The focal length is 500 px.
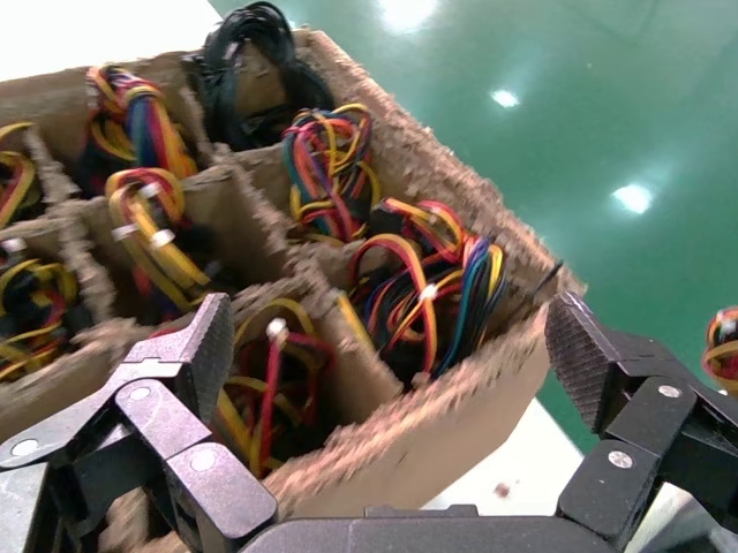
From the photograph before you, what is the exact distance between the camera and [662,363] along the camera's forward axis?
11.3cm

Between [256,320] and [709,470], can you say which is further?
[256,320]

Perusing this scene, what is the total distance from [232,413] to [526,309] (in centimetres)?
15.1

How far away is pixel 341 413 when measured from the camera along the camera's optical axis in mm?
254

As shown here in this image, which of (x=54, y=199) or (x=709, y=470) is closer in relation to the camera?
(x=709, y=470)

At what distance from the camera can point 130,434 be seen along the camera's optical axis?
93 mm

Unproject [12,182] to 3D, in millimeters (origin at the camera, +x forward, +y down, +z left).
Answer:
(252, -48, 183)

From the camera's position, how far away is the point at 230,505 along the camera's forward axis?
0.07 meters

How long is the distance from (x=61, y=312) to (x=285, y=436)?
0.13 m

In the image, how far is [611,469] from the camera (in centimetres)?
7.8

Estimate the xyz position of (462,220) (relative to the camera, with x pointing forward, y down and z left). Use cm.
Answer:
(27.7, -3.0, -5.1)

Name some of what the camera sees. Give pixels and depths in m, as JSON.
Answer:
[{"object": "cardboard crate", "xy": [439, 445], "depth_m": 0.225}]

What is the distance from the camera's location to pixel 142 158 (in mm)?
247

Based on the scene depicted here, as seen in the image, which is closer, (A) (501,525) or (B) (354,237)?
(A) (501,525)

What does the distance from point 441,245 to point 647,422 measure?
0.545 feet

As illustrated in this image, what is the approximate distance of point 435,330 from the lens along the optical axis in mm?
232

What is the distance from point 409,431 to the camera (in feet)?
0.62
